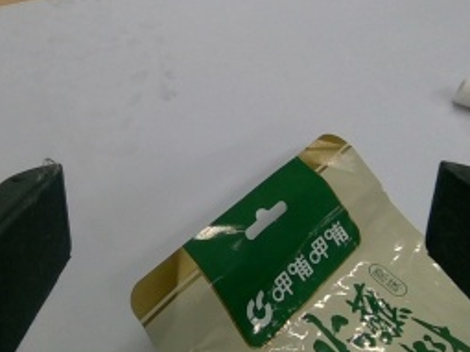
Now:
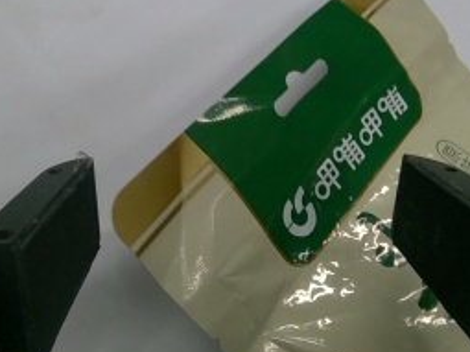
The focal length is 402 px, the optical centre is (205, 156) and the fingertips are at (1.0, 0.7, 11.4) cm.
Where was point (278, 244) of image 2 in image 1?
[241, 331]
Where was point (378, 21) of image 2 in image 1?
[327, 175]
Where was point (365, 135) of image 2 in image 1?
[314, 256]
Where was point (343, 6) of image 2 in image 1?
[302, 163]
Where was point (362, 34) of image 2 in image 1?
[314, 183]
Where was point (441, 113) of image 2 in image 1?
[374, 243]
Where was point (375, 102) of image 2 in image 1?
[322, 232]
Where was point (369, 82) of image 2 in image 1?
[319, 217]
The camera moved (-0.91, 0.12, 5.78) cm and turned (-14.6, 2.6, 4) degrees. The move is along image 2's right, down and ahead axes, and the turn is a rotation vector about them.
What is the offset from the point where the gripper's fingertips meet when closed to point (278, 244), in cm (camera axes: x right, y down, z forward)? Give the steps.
Same point in image 1: (241, 331)
Lens distortion: small
Corrected for the turn = (241, 331) rotated by (14.6, -2.6, -4) degrees = (228, 217)
Shift in x = 228 − 278 = -50 px
Pixels from centre = 228 − 205 = 23 px
Depth = (focal length × move right − pixels from centre × move ahead) ÷ shift = (402 × (-0.91) − 23 × 5.78) ÷ (-50) = (-365.82 − 132.94) ÷ (-50) = -498.76 ÷ (-50) = 10.0 cm
Right of the camera = (x − centre x) × depth ÷ focal length = (278 − 205) × 10.0 ÷ 402 = 1.8 cm
Down from the camera = (y − centre y) × depth ÷ focal length = (244 − 156) × 10.0 ÷ 402 = 2.2 cm
From the fingertips = (right, down, depth) − fingertips = (1.8, 2.2, 10.0) − (1.0, 0.7, 11.4) = (0.8, 1.5, -1.4) cm
Between the fingers? yes
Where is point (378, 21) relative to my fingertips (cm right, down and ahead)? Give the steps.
Same point in image 1: (327, 175)
Lens distortion: small
Corrected for the turn = (327, 175) rotated by (14.6, -2.6, -4) degrees = (307, 64)
Shift in x = 307 − 378 = -71 px
Pixels from centre = 307 − 205 = 102 px
Depth = (focal length × move right − pixels from centre × move ahead) ÷ shift = (402 × (-0.91) − 102 × 5.78) ÷ (-71) = (-365.82 − 589.56) ÷ (-71) = -955.38 ÷ (-71) = 13.5 cm
Right of the camera = (x − centre x) × depth ÷ focal length = (378 − 205) × 13.5 ÷ 402 = 5.8 cm
Down from the camera = (y − centre y) × depth ÷ focal length = (21 − 156) × 13.5 ÷ 402 = -4.5 cm
From the fingertips = (right, down, depth) − fingertips = (5.8, -4.5, 13.5) − (1.0, 0.7, 11.4) = (4.8, -5.2, 2.1) cm
Between the fingers? no
